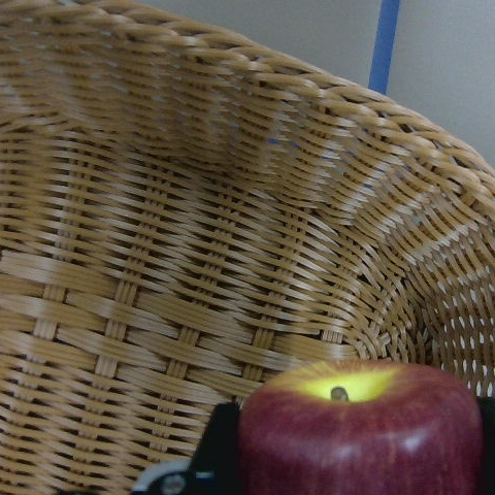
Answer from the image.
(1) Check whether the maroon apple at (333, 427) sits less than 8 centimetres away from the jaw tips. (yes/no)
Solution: Yes.
